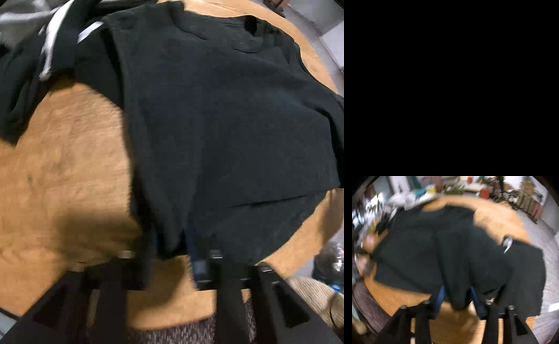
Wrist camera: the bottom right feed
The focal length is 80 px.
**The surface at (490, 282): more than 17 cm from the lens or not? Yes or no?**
No.

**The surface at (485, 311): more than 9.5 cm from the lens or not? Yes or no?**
No.

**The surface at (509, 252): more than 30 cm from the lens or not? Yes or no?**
No.

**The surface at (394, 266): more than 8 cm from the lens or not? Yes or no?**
Yes.

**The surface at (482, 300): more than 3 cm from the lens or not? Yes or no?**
Yes.

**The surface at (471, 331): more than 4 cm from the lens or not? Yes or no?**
Yes.

